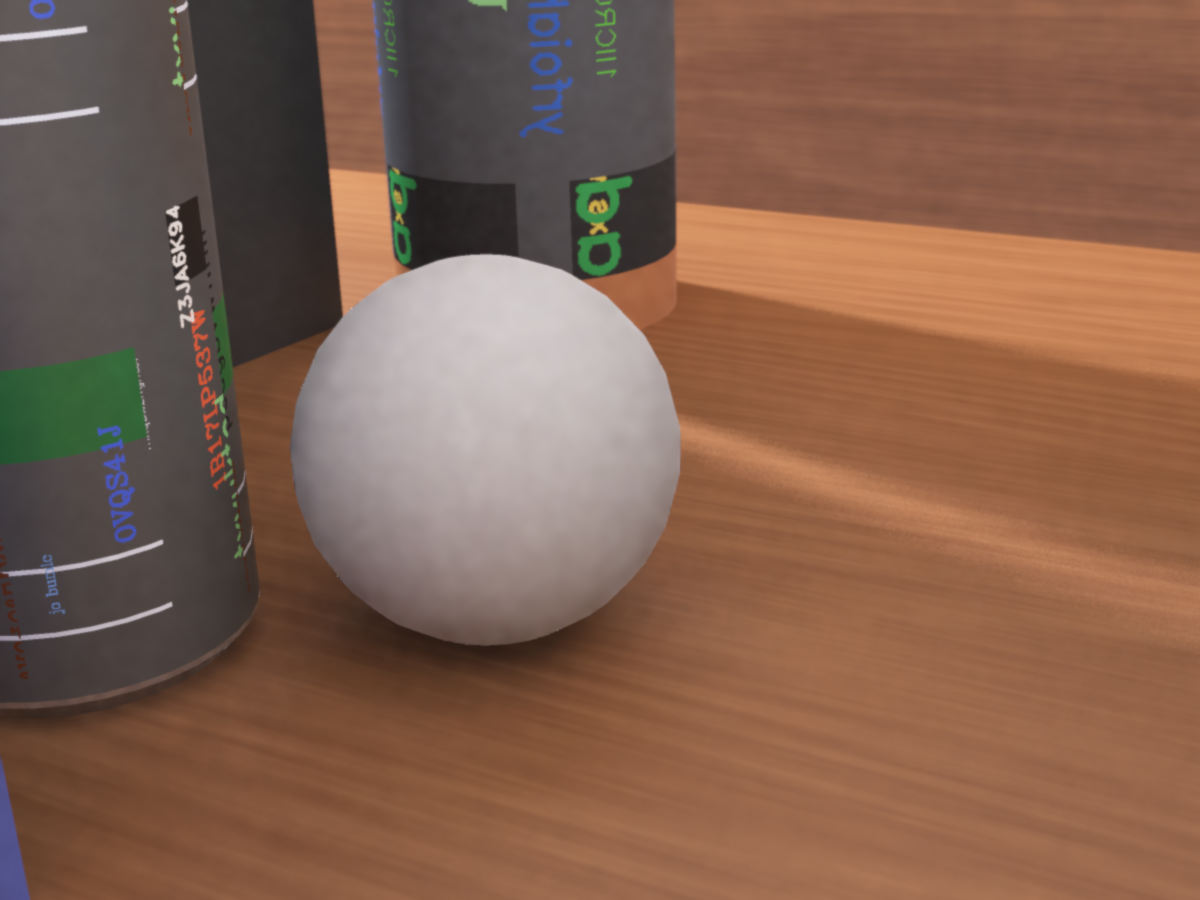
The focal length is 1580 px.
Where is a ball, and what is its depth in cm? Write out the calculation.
Location: (485, 450)
Endpoints: (298, 396), (671, 503)
Span in the image = sqrt((671 - 298)^2 + (503 - 396)^2) = 388 px
Physical span: about 5.4 cm
Distance from the camera = focal length * physical span / span in the image = 1580 * 5.4 / 388 = 22.0 cm
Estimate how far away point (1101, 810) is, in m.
0.194
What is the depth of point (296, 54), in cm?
35.3
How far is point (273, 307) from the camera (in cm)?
36.2
